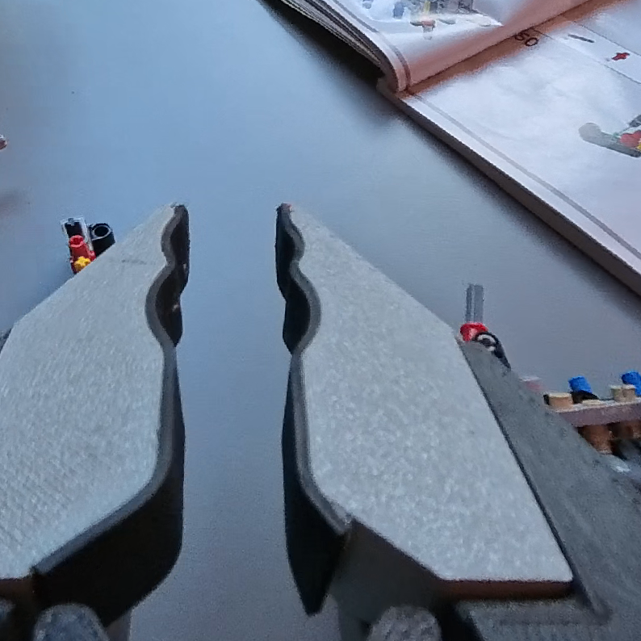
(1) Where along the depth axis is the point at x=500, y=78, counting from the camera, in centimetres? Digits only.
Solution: 27.3
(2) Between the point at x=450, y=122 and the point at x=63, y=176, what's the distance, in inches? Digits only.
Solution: 5.9
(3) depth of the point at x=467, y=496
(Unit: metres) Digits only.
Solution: 0.077
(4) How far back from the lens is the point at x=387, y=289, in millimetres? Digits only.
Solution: 109
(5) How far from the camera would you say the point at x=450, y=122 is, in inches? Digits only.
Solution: 10.1
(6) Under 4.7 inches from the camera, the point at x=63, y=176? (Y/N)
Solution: N.
